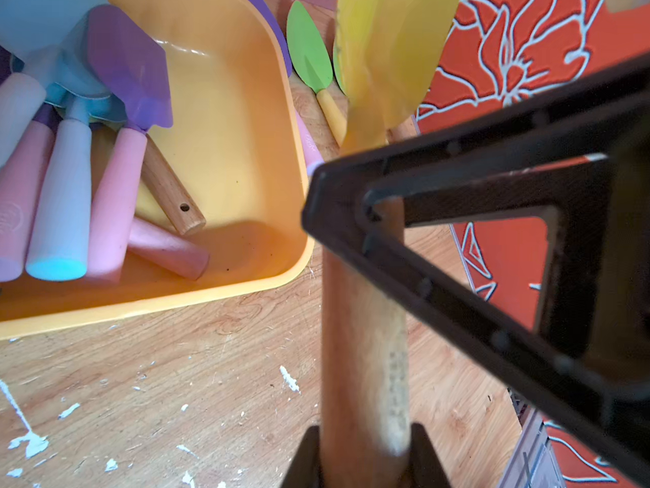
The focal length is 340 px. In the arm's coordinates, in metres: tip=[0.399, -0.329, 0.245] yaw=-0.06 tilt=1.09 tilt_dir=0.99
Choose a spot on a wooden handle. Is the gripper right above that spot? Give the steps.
Wooden handle: pixel (161, 182)
Where the gripper would land: (362, 440)
Offset right in the picture ~ -0.033 m
Offset up in the picture ~ 0.155 m
Picture right, in the arm's axes = (cos(yaw), sin(yaw)) = (cos(-0.06), sin(-0.06)) = (0.998, -0.060)
Picture up, in the arm's axes = (-sin(yaw), cos(yaw)) = (0.060, 0.998)
Move = offset right * picture right + offset up * picture up = -0.033 * (0.998, -0.060) + 0.155 * (0.060, 0.998) = (-0.024, 0.157) m
Target = tip + move = (0.399, -0.329) + (-0.024, 0.157) = (0.375, -0.172) m
Length of the move = sqrt((-0.024)**2 + 0.157**2) = 0.159 m
Lined up (within 0.02 m)? 0.159 >= 0.02, so no
